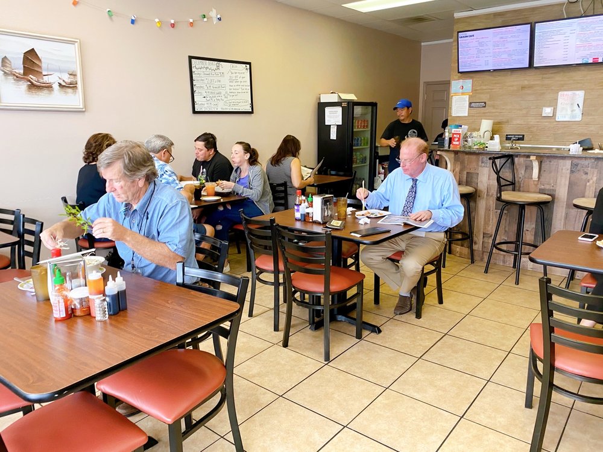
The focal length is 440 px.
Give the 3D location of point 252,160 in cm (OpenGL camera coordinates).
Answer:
(-49, 65, -442)

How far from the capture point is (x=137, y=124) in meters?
4.29

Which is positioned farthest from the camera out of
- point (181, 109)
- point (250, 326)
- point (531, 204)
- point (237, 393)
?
point (181, 109)

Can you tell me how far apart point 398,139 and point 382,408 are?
4623mm

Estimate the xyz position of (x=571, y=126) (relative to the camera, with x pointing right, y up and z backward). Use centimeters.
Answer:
(320, 117, -523)

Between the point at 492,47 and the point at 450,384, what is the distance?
4.49m

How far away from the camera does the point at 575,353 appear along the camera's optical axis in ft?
5.99

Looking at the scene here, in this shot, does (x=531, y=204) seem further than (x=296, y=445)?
Yes

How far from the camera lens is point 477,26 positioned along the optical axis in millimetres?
5633

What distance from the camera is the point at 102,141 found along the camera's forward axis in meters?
3.67

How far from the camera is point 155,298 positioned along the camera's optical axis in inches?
68.6

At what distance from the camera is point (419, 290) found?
3230 mm

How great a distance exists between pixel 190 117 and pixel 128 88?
2.38 feet

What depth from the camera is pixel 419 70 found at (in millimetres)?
8469

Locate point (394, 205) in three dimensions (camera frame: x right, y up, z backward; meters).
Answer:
(0.73, 0.16, -3.47)

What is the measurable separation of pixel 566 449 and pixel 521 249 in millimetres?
2585

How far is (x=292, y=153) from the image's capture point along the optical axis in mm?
4852

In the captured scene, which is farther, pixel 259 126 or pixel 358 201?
pixel 259 126

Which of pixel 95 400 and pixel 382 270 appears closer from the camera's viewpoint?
pixel 95 400

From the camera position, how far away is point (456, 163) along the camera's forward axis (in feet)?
15.3

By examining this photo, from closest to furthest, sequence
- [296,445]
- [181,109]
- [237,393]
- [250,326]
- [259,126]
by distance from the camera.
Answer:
[296,445] → [237,393] → [250,326] → [181,109] → [259,126]

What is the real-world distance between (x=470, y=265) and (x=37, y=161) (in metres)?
4.13

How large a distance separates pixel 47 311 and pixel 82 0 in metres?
3.24
